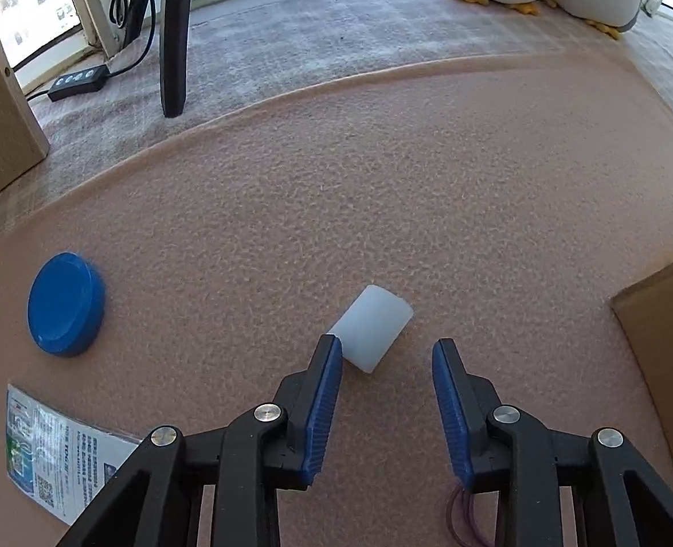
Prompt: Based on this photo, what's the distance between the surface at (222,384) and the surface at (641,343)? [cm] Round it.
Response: 19 centimeters.

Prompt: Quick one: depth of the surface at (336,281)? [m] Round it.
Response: 0.15 meters.

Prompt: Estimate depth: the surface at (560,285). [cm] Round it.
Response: 14 centimeters.

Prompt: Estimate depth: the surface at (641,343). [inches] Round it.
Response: 5 inches.

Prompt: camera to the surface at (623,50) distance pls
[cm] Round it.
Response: 25 centimeters.

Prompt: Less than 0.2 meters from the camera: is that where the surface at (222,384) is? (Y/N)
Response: Y.

